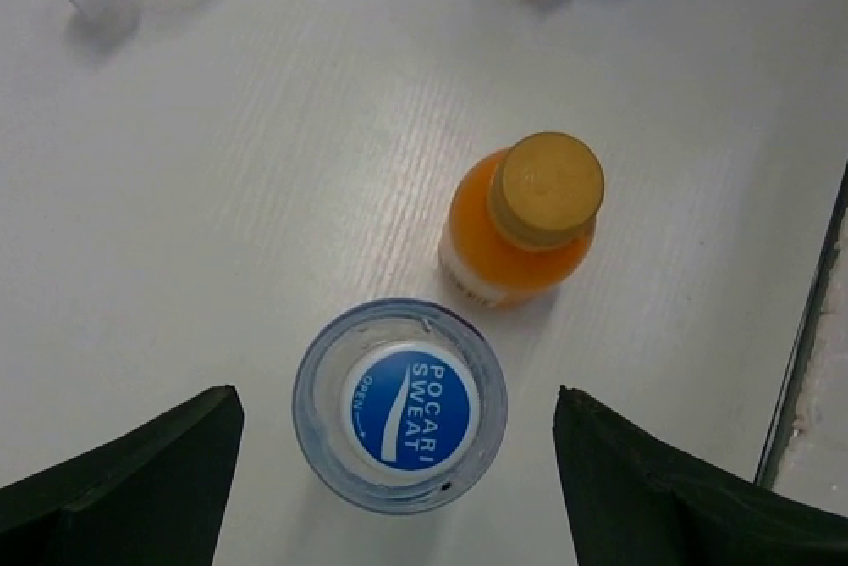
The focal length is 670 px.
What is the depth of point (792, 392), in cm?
34.9
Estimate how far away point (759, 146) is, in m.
0.36
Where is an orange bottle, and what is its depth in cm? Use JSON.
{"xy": [525, 205], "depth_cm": 23.5}
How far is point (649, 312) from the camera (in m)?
0.35
